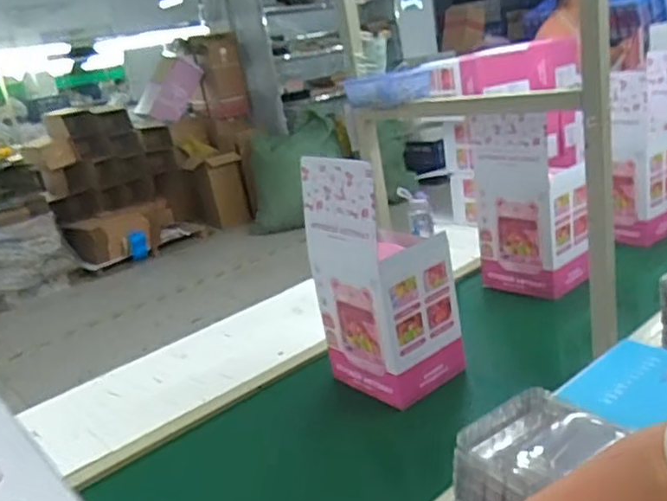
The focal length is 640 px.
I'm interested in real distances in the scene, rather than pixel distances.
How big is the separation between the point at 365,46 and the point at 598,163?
646mm

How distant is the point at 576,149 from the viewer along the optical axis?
231.2 centimetres

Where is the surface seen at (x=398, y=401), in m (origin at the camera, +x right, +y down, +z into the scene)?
(0.135, 0.311, 1.304)

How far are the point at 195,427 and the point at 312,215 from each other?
20.85 inches

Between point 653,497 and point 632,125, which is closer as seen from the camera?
point 653,497

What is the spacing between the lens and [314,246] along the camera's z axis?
134.6 cm

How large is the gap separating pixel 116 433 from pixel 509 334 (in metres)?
0.965

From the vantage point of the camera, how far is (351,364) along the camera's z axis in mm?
1399

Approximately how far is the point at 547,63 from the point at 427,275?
1327 mm

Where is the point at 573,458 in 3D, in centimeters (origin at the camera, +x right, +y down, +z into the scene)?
(34.1, 29.4, 88.1)

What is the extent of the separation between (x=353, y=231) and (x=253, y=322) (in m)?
0.678

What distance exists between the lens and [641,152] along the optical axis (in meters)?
1.802

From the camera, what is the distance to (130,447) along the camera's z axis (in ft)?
4.488

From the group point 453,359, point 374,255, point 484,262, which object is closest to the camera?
point 374,255

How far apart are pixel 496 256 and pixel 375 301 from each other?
645 mm

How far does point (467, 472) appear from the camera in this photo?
83.8 cm

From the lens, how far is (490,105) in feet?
4.151

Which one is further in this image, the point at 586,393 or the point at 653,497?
the point at 586,393

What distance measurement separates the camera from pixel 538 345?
63.56 inches

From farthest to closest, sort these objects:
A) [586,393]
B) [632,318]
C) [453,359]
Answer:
[632,318] → [453,359] → [586,393]

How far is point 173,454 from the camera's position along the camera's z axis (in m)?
1.373

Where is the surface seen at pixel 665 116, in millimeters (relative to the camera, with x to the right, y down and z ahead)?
(1124, -452, 2123)

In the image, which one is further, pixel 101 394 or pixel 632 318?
pixel 632 318
